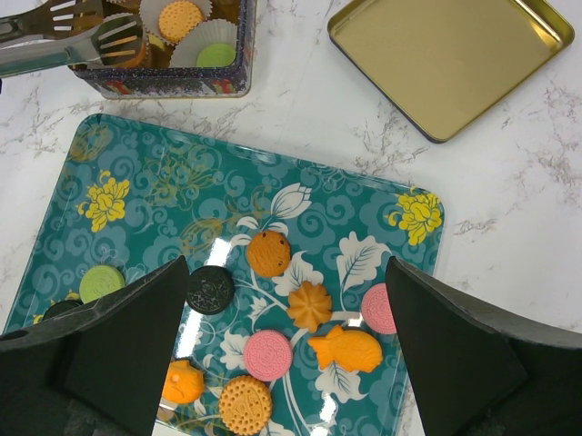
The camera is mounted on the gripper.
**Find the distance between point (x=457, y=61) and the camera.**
~35.2 cm

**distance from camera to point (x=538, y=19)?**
~34.8 cm

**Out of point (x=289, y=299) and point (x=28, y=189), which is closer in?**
Point (x=289, y=299)

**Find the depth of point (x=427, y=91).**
~35.0 cm

